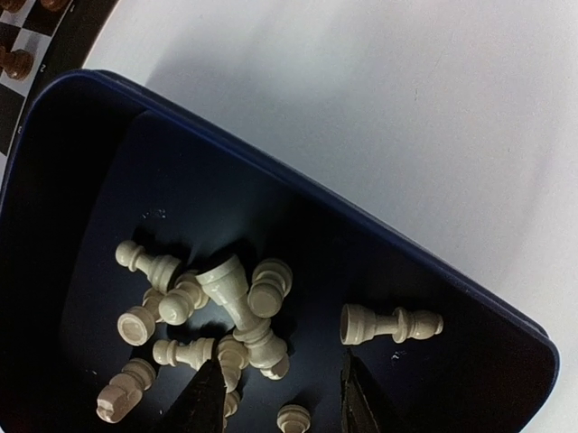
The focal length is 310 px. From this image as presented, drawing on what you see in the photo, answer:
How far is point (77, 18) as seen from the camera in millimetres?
102

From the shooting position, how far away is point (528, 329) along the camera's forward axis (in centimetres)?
6.1

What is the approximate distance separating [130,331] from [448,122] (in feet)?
0.49

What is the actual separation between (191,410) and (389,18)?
154 millimetres

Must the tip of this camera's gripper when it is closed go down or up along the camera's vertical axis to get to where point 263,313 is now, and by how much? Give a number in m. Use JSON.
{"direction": "up", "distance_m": 0.021}

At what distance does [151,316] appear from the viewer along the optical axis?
10.4 centimetres

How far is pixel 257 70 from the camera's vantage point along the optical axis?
114mm

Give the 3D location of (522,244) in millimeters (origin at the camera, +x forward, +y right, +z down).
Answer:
(115, 112, 13)

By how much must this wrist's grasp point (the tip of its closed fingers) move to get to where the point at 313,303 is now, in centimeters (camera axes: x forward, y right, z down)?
(2.9, 1.3, -1.7)

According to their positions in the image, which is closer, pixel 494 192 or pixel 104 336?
pixel 494 192

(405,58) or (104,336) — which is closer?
(405,58)

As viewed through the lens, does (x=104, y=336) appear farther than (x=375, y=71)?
Yes

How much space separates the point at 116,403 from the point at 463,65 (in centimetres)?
20.7

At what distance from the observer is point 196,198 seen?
12.1cm

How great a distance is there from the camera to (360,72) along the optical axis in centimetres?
11.2

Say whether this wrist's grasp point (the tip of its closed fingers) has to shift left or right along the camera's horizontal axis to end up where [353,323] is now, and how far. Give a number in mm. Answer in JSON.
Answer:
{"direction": "right", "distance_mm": 27}

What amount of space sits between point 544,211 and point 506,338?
65mm

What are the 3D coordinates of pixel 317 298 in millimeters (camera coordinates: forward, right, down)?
(122, 14, 33)

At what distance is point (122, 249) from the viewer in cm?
11.4

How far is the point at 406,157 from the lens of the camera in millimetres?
115

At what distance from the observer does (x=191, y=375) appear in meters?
0.13

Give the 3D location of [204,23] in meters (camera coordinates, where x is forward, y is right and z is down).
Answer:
(0.113, -0.033, -0.083)

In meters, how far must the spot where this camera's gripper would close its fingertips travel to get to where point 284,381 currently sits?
0.04

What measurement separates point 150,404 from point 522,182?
0.715 ft

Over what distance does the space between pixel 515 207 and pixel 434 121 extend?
0.06m
